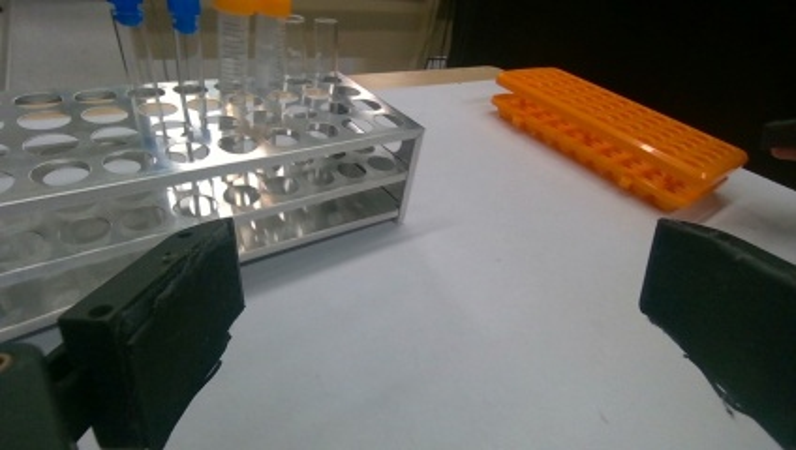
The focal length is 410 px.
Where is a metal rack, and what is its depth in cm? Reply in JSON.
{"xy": [76, 137], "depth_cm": 17.8}
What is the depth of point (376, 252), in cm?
26.5
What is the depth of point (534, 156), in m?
0.42
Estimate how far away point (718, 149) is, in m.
0.40
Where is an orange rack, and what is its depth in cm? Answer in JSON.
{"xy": [661, 160], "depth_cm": 35.8}
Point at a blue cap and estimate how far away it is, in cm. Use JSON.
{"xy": [181, 19], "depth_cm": 21.2}
